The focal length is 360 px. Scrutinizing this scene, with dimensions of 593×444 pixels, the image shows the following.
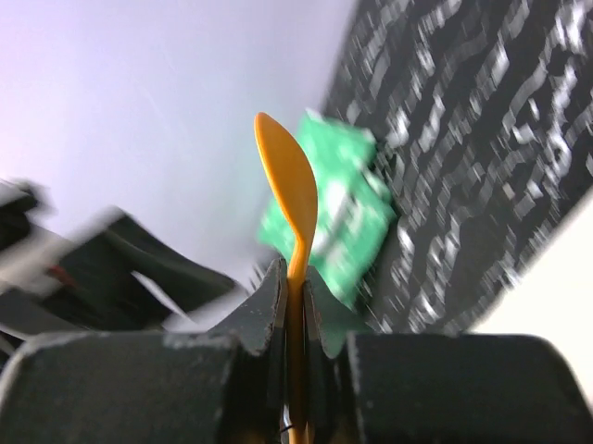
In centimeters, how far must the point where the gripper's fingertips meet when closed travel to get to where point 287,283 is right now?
2.8

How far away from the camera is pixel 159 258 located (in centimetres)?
25.4

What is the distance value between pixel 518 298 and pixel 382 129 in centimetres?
29.1

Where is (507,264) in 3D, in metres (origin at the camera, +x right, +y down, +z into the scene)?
(0.165, 0.031, 0.288)

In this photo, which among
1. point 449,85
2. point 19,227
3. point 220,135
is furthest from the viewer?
point 220,135

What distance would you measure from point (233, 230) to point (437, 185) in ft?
1.50

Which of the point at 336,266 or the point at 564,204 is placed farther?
the point at 336,266

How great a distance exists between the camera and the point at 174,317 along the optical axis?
0.28m

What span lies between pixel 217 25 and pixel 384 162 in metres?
0.38

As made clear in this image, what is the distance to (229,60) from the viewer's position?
0.62 m

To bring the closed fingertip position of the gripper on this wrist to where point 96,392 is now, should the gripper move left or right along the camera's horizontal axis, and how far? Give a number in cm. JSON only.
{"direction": "left", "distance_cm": 1.6}

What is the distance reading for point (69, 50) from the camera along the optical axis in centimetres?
53.6

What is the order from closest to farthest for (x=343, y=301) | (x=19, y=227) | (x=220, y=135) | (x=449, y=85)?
(x=343, y=301) → (x=19, y=227) → (x=449, y=85) → (x=220, y=135)

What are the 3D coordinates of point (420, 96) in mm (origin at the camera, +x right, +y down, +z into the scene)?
(139, -150, 417)

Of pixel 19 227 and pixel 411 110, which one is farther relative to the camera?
pixel 411 110

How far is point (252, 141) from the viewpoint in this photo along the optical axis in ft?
2.23

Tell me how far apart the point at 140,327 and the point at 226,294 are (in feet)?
0.29

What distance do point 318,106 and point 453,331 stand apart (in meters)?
0.47

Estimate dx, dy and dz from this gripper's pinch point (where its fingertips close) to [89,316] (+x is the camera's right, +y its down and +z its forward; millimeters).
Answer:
(-144, 44, 100)

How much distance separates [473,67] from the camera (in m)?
0.35

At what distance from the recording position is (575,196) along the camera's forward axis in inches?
9.91

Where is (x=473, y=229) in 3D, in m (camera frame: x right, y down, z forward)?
(0.154, 0.003, 0.322)

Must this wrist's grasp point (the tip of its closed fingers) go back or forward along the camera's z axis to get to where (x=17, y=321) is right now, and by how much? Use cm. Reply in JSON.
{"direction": "forward", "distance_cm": 5.2}

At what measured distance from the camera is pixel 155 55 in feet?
1.89

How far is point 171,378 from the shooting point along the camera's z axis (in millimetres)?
34

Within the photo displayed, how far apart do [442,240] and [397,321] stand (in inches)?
3.93

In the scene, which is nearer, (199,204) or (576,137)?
(576,137)
